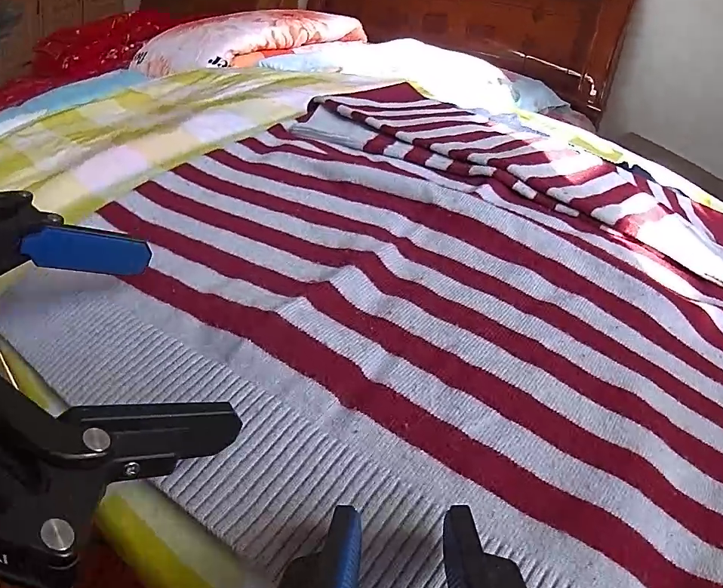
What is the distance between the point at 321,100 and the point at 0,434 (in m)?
0.380

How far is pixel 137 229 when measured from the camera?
0.250m

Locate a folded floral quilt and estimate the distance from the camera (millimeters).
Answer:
(253, 38), 1175 millimeters

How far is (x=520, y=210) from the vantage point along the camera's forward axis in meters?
0.284

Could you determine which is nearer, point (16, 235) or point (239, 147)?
point (16, 235)

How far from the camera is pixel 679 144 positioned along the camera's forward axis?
137.4 centimetres

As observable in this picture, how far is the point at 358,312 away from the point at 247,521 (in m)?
0.097

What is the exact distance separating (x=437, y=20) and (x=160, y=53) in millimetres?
1088

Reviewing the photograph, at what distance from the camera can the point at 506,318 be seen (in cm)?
19.7

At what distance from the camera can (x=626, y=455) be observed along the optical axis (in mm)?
142

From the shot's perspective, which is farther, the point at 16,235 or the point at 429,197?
the point at 429,197

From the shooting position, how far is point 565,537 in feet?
0.388

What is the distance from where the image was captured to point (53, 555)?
0.067 meters

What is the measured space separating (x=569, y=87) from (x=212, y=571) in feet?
5.968

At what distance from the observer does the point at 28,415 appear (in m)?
0.091

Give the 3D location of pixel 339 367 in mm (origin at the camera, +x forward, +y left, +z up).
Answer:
(169, 8, -27)

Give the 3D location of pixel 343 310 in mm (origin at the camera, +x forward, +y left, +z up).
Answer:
(193, 7, -7)

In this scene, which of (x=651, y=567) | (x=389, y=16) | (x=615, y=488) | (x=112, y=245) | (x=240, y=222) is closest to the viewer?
(x=651, y=567)
